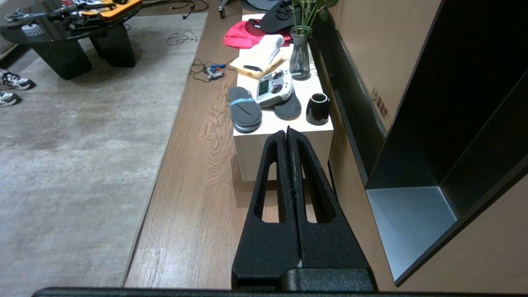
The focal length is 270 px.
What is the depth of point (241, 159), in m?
1.10
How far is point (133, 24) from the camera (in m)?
2.78
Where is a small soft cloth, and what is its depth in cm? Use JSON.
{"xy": [246, 112], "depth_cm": 103.4}
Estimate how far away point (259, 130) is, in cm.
101.8
